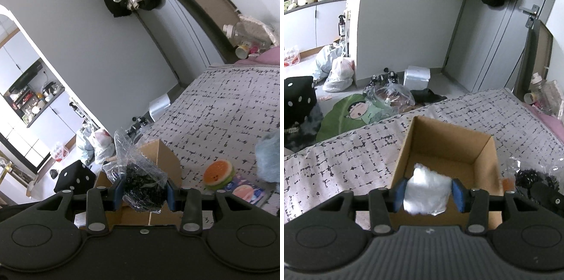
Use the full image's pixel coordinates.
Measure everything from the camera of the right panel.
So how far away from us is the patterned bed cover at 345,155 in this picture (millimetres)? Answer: Close to 292mm.
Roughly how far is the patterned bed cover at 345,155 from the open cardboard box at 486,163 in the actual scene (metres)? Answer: They're about 0.271m apart.
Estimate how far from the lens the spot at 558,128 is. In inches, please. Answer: The camera is 21.0in from the spot at 558,128.
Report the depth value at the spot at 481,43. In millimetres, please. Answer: Looks like 1115mm.
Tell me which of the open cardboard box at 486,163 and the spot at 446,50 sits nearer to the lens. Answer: The open cardboard box at 486,163 is nearer.
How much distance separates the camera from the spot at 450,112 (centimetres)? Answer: The depth is 44.1cm.
